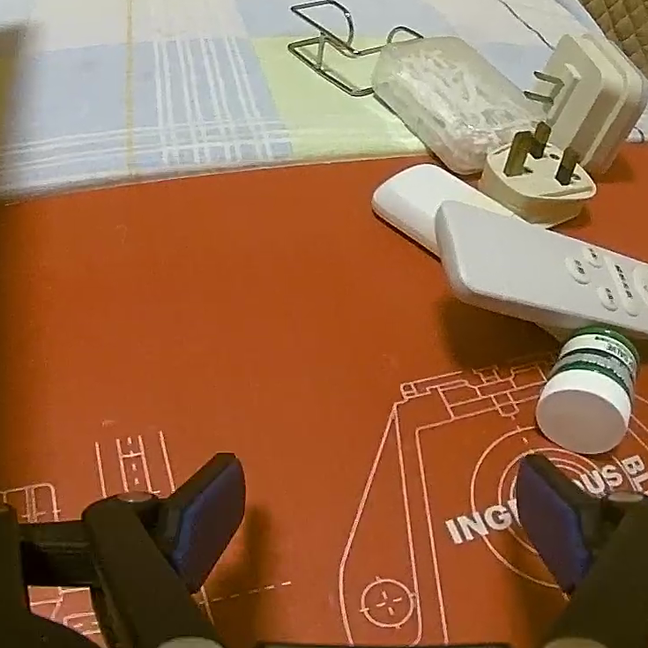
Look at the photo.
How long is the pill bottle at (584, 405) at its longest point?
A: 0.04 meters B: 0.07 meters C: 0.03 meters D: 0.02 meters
A
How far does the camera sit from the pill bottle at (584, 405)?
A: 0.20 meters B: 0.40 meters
A
